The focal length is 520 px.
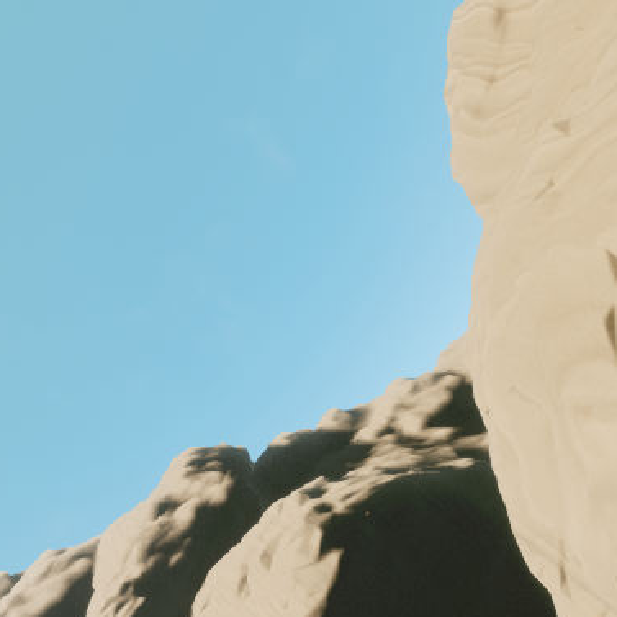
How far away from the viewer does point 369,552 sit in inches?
1891

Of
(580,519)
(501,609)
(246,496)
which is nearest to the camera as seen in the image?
(580,519)

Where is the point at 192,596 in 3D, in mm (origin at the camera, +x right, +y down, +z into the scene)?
(-14605, 36254, 60544)

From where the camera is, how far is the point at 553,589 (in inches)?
736

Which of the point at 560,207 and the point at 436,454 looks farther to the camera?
the point at 436,454

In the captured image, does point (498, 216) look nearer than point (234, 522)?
Yes

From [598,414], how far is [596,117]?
7675mm

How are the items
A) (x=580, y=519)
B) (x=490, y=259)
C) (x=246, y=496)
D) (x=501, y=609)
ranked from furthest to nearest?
(x=246, y=496) → (x=501, y=609) → (x=490, y=259) → (x=580, y=519)

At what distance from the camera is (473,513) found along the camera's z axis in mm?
51573

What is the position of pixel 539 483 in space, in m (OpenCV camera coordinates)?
(7.65, 5.89, 16.61)

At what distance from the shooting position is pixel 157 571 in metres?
62.3

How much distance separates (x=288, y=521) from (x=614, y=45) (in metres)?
48.6

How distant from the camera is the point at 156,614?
57969mm

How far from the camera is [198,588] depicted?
5890 cm

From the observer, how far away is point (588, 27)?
19.4 metres

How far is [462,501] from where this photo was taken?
53616 mm

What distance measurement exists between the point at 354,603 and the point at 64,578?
5235cm

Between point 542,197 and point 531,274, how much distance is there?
89.3 inches

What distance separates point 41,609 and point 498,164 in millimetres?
82023

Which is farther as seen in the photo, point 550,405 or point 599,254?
point 550,405

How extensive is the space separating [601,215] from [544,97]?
10.2 metres

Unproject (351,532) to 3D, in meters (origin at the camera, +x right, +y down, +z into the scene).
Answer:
(4.21, 22.42, 48.92)

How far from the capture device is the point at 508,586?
47.9 metres
